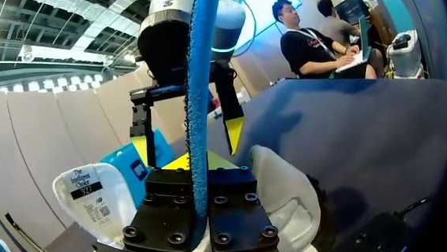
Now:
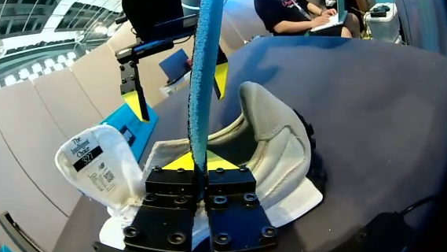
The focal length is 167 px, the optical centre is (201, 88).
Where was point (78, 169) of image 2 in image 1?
[74, 198]
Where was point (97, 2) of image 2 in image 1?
[129, 30]
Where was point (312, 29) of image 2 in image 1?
[337, 69]
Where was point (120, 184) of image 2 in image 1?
[114, 220]
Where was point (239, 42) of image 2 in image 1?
[265, 83]
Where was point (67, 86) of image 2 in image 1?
[89, 107]
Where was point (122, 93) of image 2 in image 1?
[131, 135]
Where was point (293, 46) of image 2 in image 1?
[317, 91]
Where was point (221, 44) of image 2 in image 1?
[244, 87]
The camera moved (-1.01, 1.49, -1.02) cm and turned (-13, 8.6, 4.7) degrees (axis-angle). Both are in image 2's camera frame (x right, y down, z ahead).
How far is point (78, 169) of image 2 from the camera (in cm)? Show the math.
In image 1: (74, 198)
Lens distortion: too large to triangulate
Depth by eye ≈ 10.6 cm
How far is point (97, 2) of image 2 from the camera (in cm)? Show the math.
In image 1: (129, 30)
Lens distortion: too large to triangulate
Depth by eye ≈ 528.6 cm
